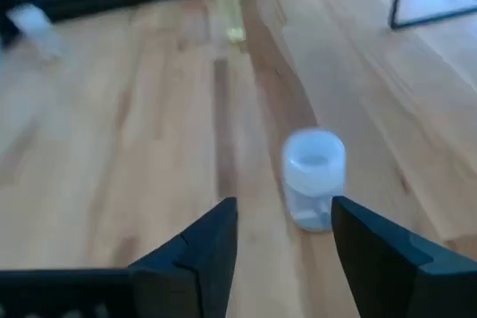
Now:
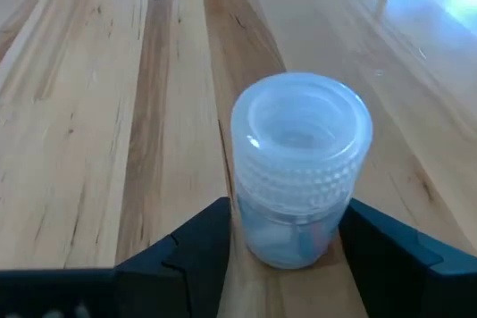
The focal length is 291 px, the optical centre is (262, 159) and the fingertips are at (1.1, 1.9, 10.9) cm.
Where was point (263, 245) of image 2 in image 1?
[300, 217]
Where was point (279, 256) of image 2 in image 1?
[309, 223]
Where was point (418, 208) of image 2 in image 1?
[397, 198]
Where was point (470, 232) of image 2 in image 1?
[432, 215]
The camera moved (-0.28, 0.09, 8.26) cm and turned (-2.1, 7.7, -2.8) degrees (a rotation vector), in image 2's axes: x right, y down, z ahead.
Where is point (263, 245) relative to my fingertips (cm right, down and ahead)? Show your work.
Same point in image 1: (300, 217)
Lens distortion: small
With the camera's turn undone = (300, 217) rotated by (2.1, -7.7, 2.8) degrees = (258, 206)
Shift in y = 206 − 245 = -39 px
Pixels from centre = 206 − 159 = 47 px
Depth = (focal length × move down − pixels from centre × move ahead) / shift = (291 × 0.09 − 47 × 8.26) / (-39) = (26.19 − 388.22) / (-39) = -362.03 / (-39) = 9.3 cm
Right of the camera = (x − centre x) × depth / focal length = (263 − 262) × 9.3 / 291 = 0.0 cm
Down from the camera = (y − centre y) × depth / focal length = (245 − 159) × 9.3 / 291 = 2.7 cm
From the fingertips = (right, down, depth) − fingertips = (0.0, 2.7, 9.3) − (1.1, 1.9, 10.9) = (-1.1, 0.8, -1.6) cm
Between the fingers? yes
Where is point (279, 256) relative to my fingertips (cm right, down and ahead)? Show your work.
Same point in image 1: (309, 223)
Lens distortion: small
With the camera's turn undone = (309, 223) rotated by (2.1, -7.7, 2.8) degrees = (266, 212)
Shift in y = 212 − 256 = -44 px
Pixels from centre = 212 − 159 = 53 px
Depth = (focal length × move down − pixels from centre × move ahead) / shift = (291 × 0.09 − 53 × 8.26) / (-44) = (26.19 − 437.78) / (-44) = -411.59 / (-44) = 9.4 cm
Right of the camera = (x − centre x) × depth / focal length = (279 − 262) × 9.4 / 291 = 0.5 cm
Down from the camera = (y − centre y) × depth / focal length = (256 − 159) × 9.4 / 291 = 3.1 cm
From the fingertips = (right, down, depth) − fingertips = (0.5, 3.1, 9.4) − (1.1, 1.9, 10.9) = (-0.6, 1.2, -1.5) cm
Between the fingers? yes
